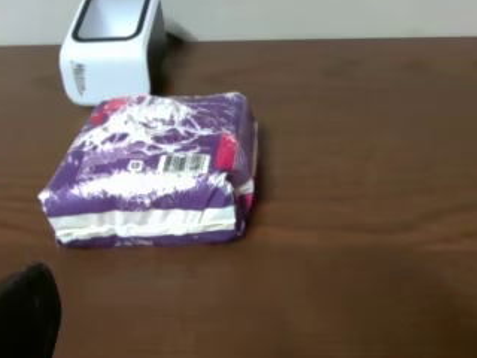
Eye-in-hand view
the white scanner camera depth (m): 0.47
the white scanner L/R: left
the purple packet left/right of gripper: left
estimated depth of the purple packet (m): 0.31
